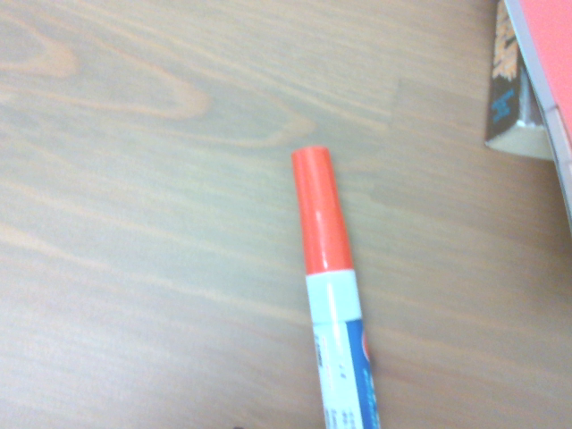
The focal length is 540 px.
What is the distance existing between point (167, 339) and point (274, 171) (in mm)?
67

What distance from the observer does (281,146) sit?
19.1cm

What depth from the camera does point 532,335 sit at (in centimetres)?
18.7

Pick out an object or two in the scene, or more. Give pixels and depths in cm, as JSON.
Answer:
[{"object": "marker", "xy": [331, 296], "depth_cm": 16.8}]

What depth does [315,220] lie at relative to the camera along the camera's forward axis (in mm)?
175

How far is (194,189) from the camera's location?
186 millimetres

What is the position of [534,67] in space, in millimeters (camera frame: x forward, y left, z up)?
(170, -77, 44)

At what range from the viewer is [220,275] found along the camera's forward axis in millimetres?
182

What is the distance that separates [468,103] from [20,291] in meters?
0.167

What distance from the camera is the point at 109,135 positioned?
0.187 meters

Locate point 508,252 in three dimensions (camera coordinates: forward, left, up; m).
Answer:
(0.191, -0.077, -0.015)

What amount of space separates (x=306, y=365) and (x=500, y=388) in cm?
6.6

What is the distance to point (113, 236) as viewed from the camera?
181 millimetres

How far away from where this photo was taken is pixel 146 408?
0.174 m

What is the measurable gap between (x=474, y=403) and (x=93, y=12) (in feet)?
0.616
